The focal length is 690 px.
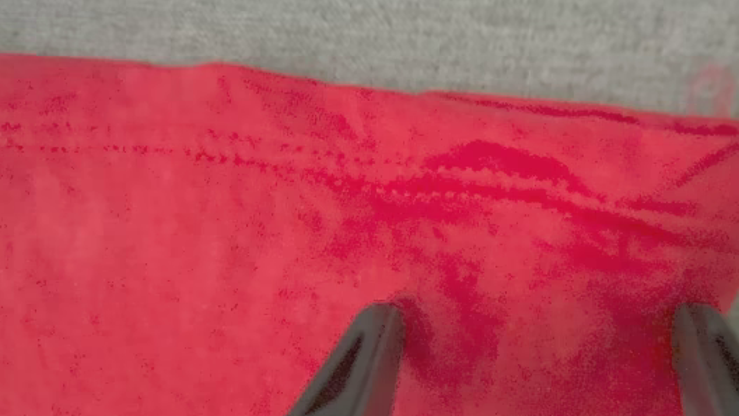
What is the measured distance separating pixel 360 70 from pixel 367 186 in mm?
28

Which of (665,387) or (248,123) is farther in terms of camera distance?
(248,123)

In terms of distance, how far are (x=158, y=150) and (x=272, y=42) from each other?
0.035 metres

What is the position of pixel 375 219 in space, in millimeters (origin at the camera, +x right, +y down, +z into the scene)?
(2, 2, 143)

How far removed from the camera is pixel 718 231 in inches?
4.44

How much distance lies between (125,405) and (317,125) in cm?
7.3

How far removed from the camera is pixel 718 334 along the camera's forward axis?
0.093m

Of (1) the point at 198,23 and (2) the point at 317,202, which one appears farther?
(1) the point at 198,23

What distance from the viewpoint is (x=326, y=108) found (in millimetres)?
154

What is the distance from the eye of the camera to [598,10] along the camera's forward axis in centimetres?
13.7

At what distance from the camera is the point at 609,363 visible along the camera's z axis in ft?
0.383

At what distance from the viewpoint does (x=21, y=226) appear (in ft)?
0.601

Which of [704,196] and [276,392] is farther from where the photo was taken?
[276,392]

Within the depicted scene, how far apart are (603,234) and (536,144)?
0.022m

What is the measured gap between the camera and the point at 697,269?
4.44 inches

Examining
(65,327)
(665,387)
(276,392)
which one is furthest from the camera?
(65,327)

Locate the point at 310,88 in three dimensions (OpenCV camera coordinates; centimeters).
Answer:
(-1.2, -2.5, 15.7)

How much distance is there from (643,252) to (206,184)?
0.317ft

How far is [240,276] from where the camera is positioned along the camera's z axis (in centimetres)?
15.4

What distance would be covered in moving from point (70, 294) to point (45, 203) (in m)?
0.024

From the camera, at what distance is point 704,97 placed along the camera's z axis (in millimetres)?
124

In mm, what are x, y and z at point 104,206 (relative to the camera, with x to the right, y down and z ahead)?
(-59, 0, 175)

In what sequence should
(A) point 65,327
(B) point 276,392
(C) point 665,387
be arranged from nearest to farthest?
(C) point 665,387 < (B) point 276,392 < (A) point 65,327
